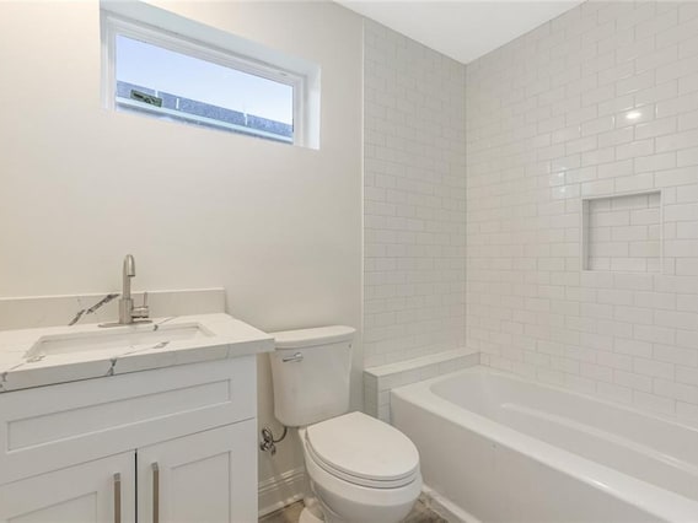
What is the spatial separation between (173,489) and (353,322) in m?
1.21

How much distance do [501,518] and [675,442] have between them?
2.90 ft

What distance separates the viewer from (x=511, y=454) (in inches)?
57.1

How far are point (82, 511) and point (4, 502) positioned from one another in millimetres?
154

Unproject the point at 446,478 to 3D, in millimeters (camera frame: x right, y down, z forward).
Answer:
(461, 1020, 1738)

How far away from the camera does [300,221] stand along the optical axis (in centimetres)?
189

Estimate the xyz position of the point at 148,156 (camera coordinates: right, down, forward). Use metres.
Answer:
(-0.80, -0.42, 1.52)

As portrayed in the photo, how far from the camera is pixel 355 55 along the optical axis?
2072mm

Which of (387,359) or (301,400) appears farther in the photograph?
(387,359)

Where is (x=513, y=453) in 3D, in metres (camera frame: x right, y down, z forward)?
(0.65, 0.76, 1.44)

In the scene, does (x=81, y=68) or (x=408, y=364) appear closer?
(x=81, y=68)

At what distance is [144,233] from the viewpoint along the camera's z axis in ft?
4.98

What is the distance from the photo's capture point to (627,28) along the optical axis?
181 cm

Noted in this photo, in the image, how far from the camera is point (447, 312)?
2488mm

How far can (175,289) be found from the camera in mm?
1566

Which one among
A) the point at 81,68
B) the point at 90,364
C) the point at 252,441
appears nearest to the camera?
the point at 90,364

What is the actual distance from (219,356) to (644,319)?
6.32ft

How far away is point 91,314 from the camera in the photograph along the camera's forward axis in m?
1.41

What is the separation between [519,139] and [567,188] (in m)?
0.45

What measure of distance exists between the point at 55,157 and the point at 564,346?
252 centimetres

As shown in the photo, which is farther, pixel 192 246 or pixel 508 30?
pixel 508 30

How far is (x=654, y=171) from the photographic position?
1711 mm

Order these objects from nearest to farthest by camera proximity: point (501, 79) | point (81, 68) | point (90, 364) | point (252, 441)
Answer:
point (90, 364) < point (252, 441) < point (81, 68) < point (501, 79)
